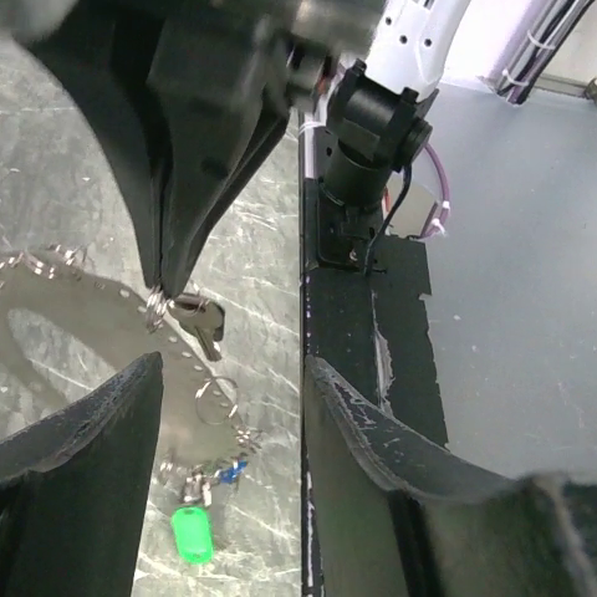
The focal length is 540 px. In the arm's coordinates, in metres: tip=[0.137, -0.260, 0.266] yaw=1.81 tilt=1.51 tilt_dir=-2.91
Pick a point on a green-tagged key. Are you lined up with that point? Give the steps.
Green-tagged key: pixel (192, 527)
Going straight down, the gripper lands at: (188, 544)
Error right in the picture ~ 0.001 m
Error up in the picture ~ 0.009 m
Picture right, in the arm's axes = (cos(yaw), sin(yaw)) = (cos(1.81), sin(1.81)) = (-0.237, 0.972)
Picture up, in the arm's axes = (-sin(yaw), cos(yaw)) = (-0.972, -0.237)
Move = error right * picture right + error up * picture up = 0.001 * (-0.237, 0.972) + 0.009 * (-0.972, -0.237) = (-0.009, -0.001) m
Target = tip + move = (0.137, -0.260) + (-0.009, -0.001) = (0.128, -0.261) m
Length of the move = sqrt((-0.009)**2 + (-0.001)**2) = 0.009 m
Lined up (within 0.02 m)? 0.009 < 0.02, so yes
